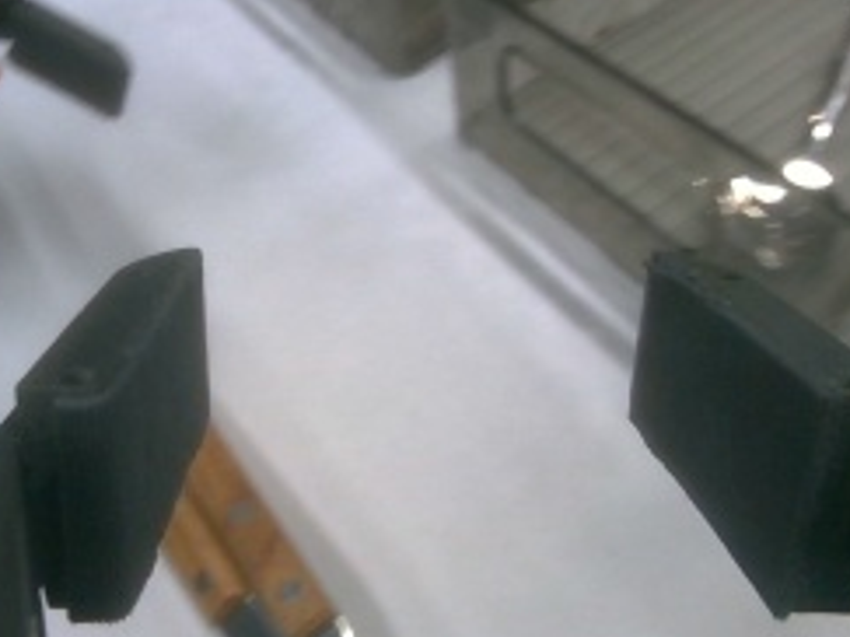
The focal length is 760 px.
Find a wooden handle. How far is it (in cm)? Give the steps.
Location: (243, 523)
Edges: (228, 555), (275, 523)
Span in the image = √((275 - 228)² + (555 - 523)²) = 57 px
True span ≈ 1.5 cm
Depth = focal length · true span / span in the image = 760 · 1.5 / 57 = 20.0 cm
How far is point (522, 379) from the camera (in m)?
0.23
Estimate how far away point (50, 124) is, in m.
0.34
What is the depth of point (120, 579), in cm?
6.9
